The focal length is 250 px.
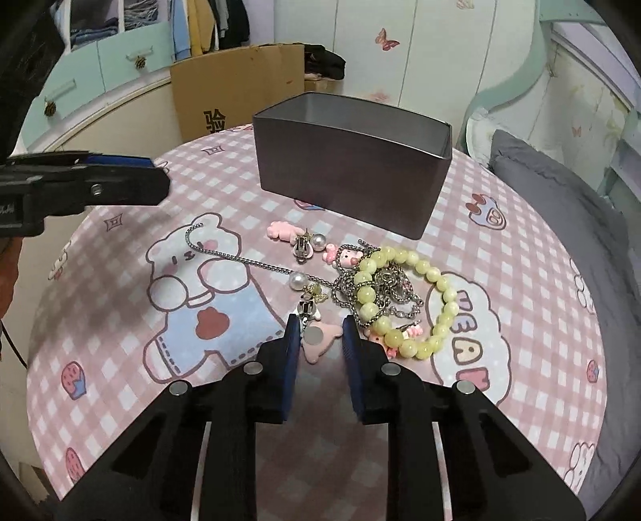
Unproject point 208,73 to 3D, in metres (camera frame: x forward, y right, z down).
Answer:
(0.591, -0.371, -0.632)

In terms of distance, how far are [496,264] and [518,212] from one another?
11.7 cm

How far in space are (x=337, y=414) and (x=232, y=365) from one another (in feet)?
0.184

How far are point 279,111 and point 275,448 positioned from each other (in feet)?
0.761

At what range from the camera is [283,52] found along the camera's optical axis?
61.3cm

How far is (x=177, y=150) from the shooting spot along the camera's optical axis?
262mm

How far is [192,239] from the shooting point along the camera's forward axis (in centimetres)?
16.5

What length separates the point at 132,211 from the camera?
0.186 metres

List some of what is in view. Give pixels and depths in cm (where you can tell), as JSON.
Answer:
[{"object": "desk", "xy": [500, 249], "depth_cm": 17.1}, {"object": "pink charm", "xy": [318, 341], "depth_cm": 12.2}, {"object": "silvery metal chain", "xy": [240, 261]}, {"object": "matt grey metal tin", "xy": [351, 176], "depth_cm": 15.8}]

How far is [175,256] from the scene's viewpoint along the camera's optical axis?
6.06 inches

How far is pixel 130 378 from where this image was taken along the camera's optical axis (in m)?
0.097

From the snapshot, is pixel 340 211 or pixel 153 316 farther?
pixel 340 211

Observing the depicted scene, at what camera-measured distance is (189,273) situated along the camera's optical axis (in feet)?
0.476

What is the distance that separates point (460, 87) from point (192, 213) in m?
1.386

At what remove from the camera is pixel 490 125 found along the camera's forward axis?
35.36 inches

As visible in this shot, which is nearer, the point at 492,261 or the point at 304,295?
the point at 304,295

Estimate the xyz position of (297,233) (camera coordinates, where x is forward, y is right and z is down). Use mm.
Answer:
(162, -14, -18)

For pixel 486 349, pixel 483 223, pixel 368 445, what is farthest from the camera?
pixel 483 223
